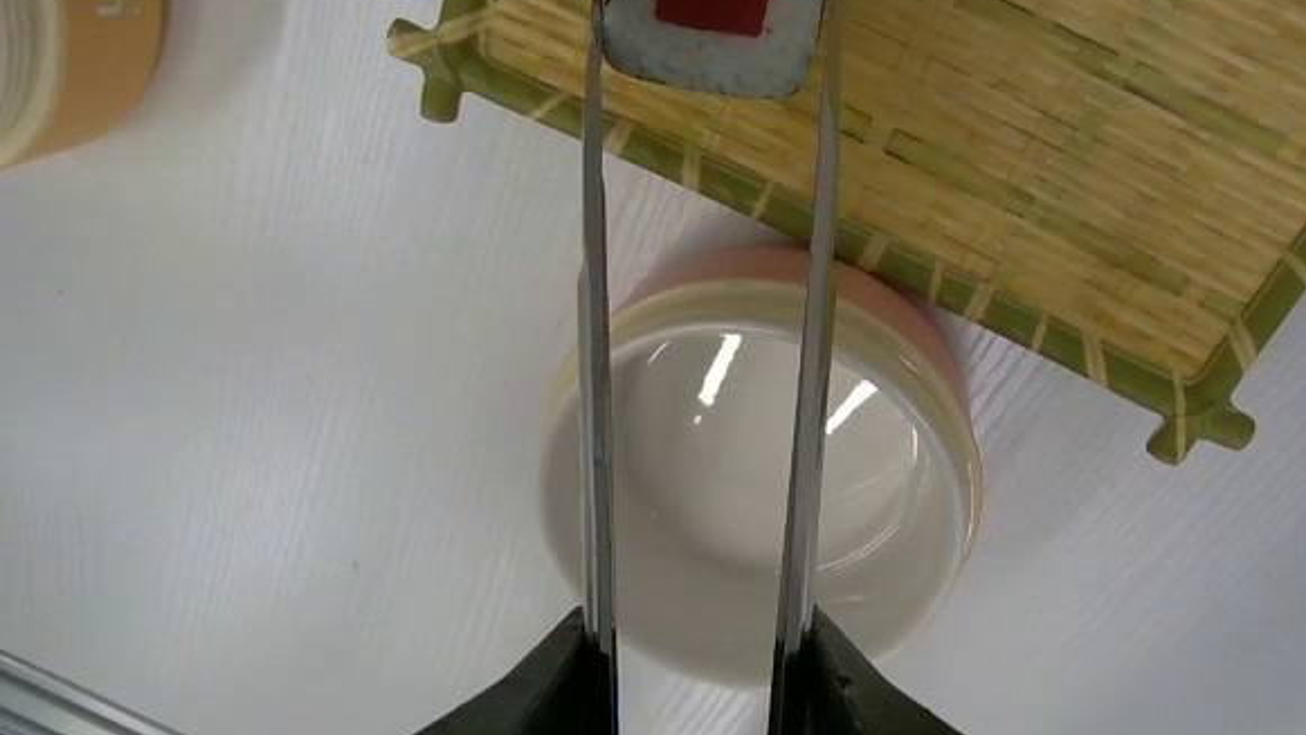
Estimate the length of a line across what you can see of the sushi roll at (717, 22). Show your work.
Real size ≈ 4.0 cm
Opposite edges: (605, 22), (819, 22)
Apparent size = 819 − 605 = 214 px
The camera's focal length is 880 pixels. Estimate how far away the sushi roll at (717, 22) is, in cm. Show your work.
Depth = focal length × real size / apparent size = 880 × 4.0 / 214 = 16.4 cm
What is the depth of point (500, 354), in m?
0.27
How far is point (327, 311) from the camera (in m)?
0.28
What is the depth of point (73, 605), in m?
0.38
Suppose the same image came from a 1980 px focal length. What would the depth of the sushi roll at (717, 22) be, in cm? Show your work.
Depth = focal length × real size / apparent size = 1980 × 4.0 / 214 = 37.0 cm
